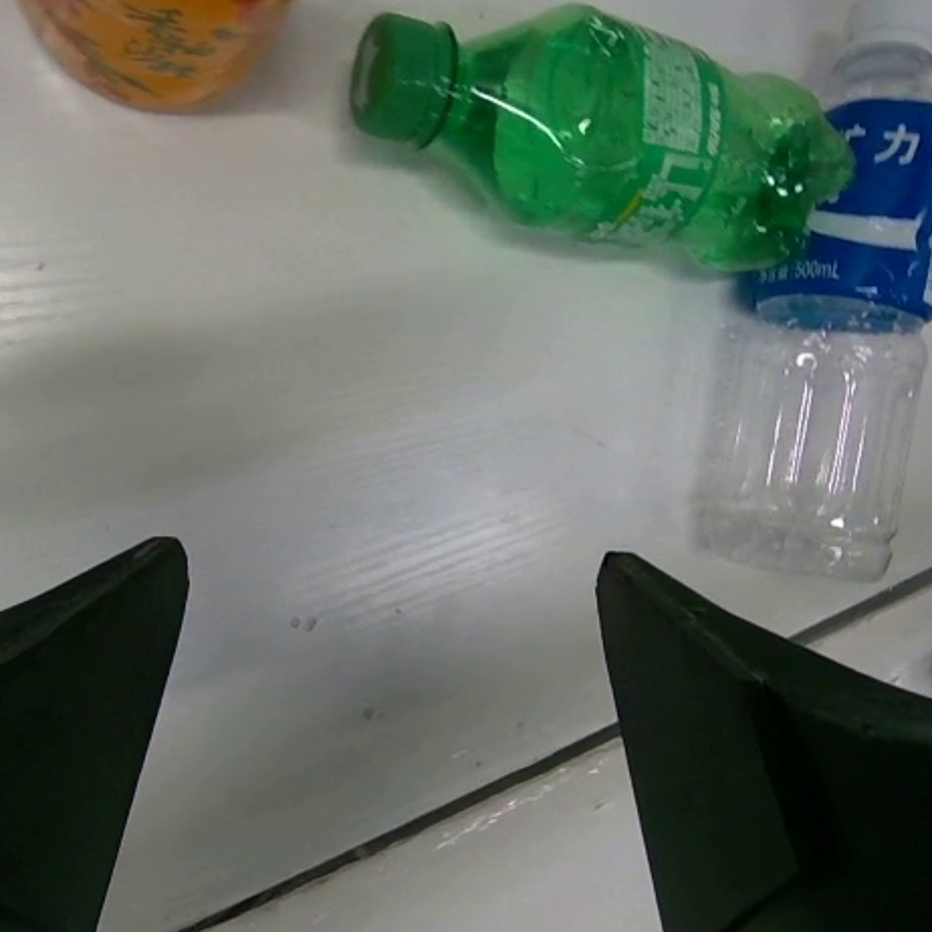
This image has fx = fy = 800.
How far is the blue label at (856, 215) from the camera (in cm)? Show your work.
Real size: about 6.5 cm
Edge pixels: (848, 298), (867, 101)
Apparent size = sqrt((867 - 848)^2 + (298 - 101)^2) = 198 px
Distance from the camera = focal length * real size / apparent size = 800 * 6.5 / 198 = 26.3 cm
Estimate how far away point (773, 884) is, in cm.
7.4
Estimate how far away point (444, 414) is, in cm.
26.0
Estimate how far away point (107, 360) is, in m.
0.213
